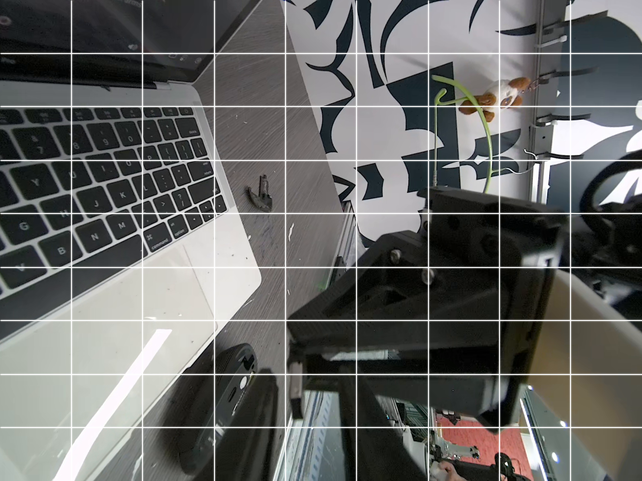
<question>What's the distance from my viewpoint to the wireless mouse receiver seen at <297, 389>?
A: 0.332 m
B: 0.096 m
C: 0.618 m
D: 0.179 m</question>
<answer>B</answer>
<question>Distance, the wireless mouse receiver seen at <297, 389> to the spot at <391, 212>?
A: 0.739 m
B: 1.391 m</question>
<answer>A</answer>
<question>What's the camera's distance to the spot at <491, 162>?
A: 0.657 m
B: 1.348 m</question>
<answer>A</answer>
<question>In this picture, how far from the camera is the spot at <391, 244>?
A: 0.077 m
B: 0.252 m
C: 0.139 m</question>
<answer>C</answer>
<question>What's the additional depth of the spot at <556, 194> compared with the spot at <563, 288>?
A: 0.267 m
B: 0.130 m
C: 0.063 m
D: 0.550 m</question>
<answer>D</answer>
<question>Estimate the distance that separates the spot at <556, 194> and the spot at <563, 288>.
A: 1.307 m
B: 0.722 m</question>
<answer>B</answer>
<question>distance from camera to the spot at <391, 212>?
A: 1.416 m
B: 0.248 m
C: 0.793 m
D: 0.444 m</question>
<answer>C</answer>
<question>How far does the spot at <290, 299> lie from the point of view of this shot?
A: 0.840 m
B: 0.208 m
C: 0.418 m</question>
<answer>C</answer>
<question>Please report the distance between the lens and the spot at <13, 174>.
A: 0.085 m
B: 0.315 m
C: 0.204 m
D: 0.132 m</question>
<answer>D</answer>
